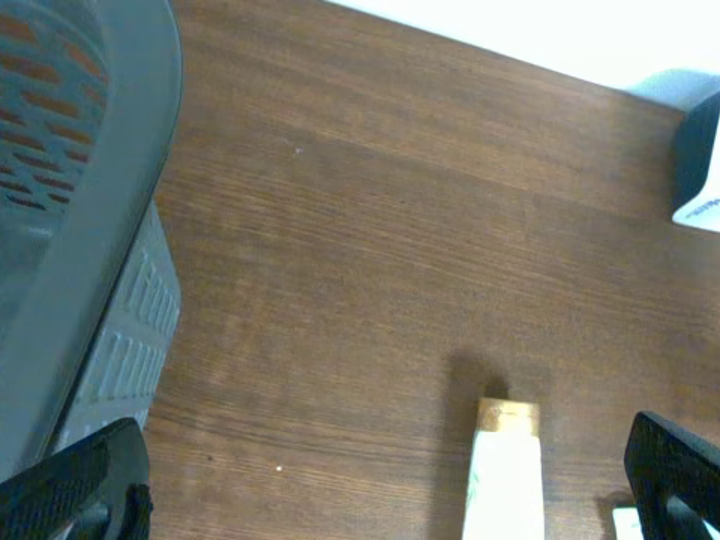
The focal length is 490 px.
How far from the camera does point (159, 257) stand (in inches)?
10.83

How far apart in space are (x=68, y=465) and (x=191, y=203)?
14.31 inches

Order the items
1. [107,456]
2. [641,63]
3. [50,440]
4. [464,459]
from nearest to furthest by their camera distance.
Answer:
[107,456] < [50,440] < [464,459] < [641,63]

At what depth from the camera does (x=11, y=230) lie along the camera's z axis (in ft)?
1.209

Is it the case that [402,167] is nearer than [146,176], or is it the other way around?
[146,176]

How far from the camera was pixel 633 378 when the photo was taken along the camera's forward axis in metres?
0.433

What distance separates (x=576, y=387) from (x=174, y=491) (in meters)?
0.339

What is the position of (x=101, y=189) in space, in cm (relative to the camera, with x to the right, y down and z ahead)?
(-6.4, -2.0, 12.5)

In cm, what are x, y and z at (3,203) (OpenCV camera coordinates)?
(-25.9, -4.9, 36.9)

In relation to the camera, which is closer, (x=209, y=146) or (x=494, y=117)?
(x=209, y=146)

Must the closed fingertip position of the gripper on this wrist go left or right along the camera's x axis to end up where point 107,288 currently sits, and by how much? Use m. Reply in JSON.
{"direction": "left", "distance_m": 0.067}

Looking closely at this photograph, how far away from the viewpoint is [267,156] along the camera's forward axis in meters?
0.439

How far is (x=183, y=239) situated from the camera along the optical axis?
16.11 inches

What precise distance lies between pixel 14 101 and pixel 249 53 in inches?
10.45

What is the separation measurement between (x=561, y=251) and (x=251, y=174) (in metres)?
0.297

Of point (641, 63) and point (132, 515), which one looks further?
point (641, 63)

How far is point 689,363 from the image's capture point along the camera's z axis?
44.5 centimetres

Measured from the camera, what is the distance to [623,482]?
16.00 inches

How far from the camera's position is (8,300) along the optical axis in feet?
1.168

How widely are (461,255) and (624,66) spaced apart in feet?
0.875

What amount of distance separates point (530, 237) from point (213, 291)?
0.289 metres

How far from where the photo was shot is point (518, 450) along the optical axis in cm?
36.6

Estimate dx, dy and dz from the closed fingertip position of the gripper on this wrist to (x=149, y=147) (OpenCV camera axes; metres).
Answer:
(-0.060, -0.066, 0.035)

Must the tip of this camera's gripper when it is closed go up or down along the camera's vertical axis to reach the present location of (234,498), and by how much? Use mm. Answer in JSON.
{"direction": "down", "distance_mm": 135}

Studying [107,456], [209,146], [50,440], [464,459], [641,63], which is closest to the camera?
[107,456]

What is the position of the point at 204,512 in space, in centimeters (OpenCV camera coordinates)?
(-11.2, 17.6, 35.9)

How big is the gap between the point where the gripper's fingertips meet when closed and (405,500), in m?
0.322
